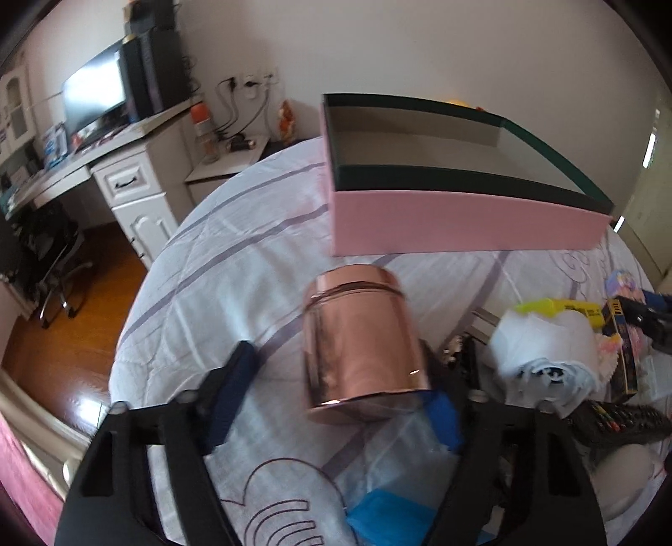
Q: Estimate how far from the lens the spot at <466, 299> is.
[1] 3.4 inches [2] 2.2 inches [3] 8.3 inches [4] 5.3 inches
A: 4
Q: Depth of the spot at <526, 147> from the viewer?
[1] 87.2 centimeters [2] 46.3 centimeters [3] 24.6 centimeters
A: 3
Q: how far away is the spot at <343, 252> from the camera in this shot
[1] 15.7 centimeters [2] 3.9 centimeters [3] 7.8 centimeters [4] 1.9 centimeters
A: 1
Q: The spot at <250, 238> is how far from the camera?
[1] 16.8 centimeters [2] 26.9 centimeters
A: 1
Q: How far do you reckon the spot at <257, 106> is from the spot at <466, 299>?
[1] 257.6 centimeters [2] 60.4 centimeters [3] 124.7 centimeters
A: 3
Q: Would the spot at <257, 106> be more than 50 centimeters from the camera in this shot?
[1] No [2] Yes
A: 2
